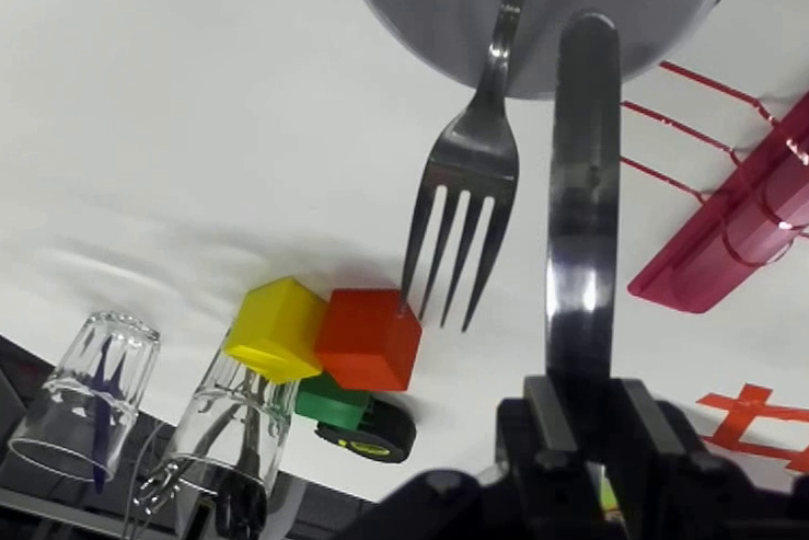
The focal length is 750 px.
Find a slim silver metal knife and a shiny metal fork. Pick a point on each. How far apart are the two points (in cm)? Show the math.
Slim silver metal knife: at (585, 195), depth ≈ 16.1 cm
Shiny metal fork: at (472, 157), depth ≈ 19.8 cm
Difference in the image plane ≈ 2.8 cm
Depth difference = 19.8 - 16.1 = 3.7 cm
Straight-line distance = sqrt(difference in the image plane^2 + depth difference^2) = sqrt(2.8^2 + 3.7^2) = 4.6 cm
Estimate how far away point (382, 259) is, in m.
0.45
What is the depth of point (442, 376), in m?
0.57
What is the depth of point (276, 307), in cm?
48.5
